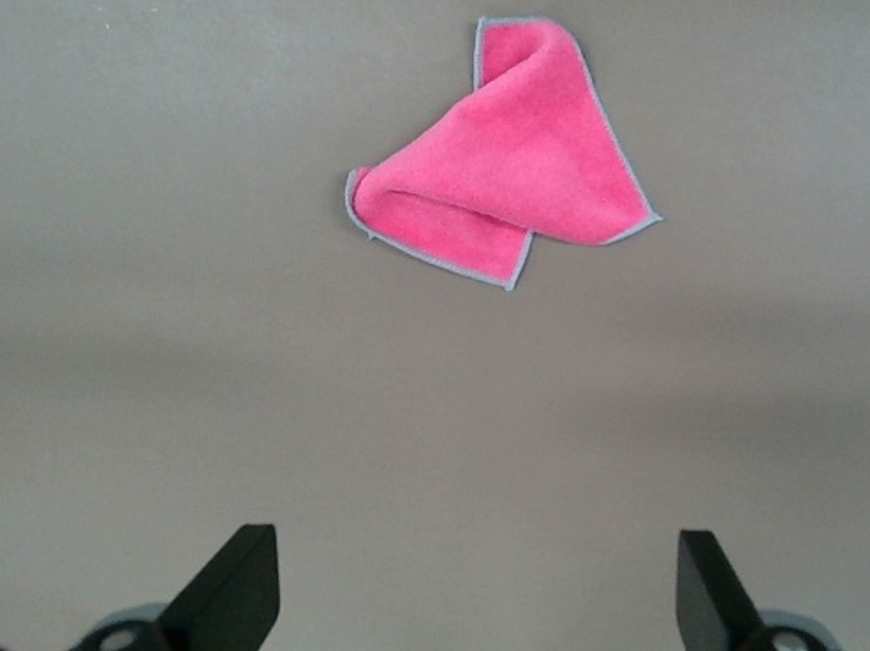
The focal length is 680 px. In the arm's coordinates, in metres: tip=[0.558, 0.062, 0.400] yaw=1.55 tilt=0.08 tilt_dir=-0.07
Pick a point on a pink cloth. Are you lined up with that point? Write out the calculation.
Pink cloth: at (522, 160)
Spot straight below the gripper: (513, 272)
Offset right in the image ≈ 0.008 m
Offset up in the image ≈ 0.090 m
Image right, in the arm's axes = (cos(yaw), sin(yaw)) = (cos(1.55), sin(1.55)) = (0.021, 1.000)
Image up, in the arm's axes = (-sin(yaw), cos(yaw)) = (-1.000, 0.021)
Move = offset right · image right + offset up · image up = 0.008 · (0.021, 1.000) + 0.090 · (-1.000, 0.021) = (-0.090, 0.010) m
New position = tip + move = (0.558, 0.062) + (-0.090, 0.010) = (0.468, 0.072) m
Length of the move = √((-0.090)² + 0.010²) = 0.091 m
Lined up (within 0.02 m)? 0.091 ≥ 0.02, so no
